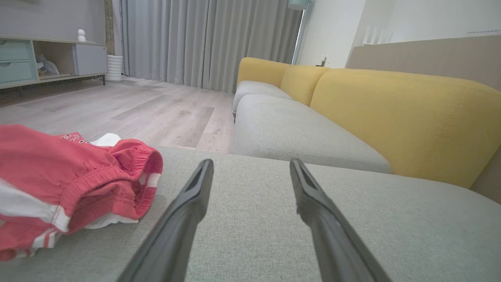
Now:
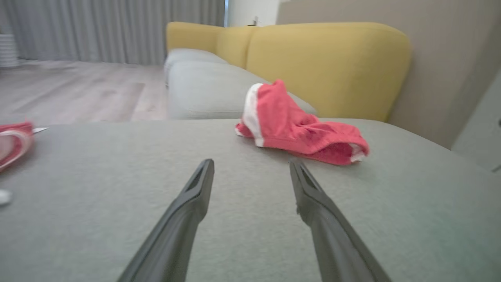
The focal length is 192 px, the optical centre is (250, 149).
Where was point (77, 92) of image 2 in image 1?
[160, 109]
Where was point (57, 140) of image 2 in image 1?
[165, 165]
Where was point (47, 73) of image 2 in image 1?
[140, 89]
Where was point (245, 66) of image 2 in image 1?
[309, 103]
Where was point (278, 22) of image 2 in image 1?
[348, 65]
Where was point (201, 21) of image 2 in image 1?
[271, 57]
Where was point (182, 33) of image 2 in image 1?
[253, 67]
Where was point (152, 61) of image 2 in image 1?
[222, 88]
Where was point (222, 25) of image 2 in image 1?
[290, 62]
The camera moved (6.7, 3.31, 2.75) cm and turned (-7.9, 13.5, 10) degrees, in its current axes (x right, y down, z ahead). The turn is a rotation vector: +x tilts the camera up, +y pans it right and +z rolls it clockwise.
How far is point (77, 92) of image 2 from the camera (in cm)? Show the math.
Same point in image 1: (160, 109)
Lens distortion: too large to triangulate
Depth ≈ 158.0 cm
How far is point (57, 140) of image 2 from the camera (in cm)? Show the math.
Same point in image 1: (165, 165)
Lens distortion: too large to triangulate
Depth ≈ 29.2 cm
